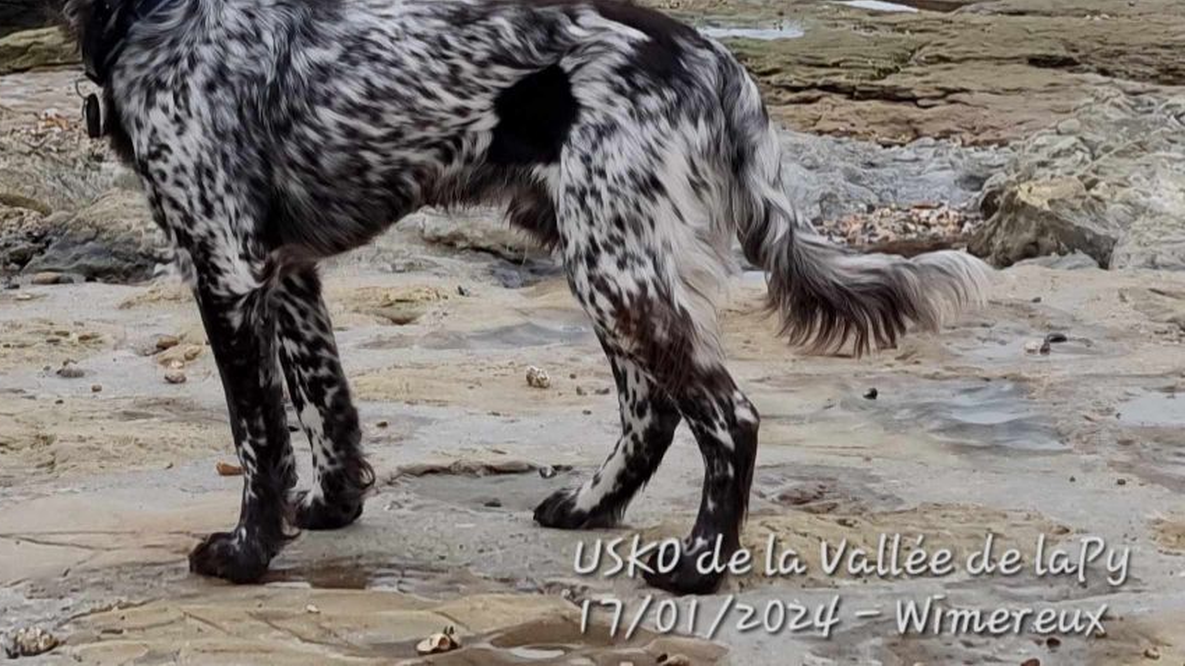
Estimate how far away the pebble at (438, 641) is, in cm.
406.2
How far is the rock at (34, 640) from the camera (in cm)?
413.7
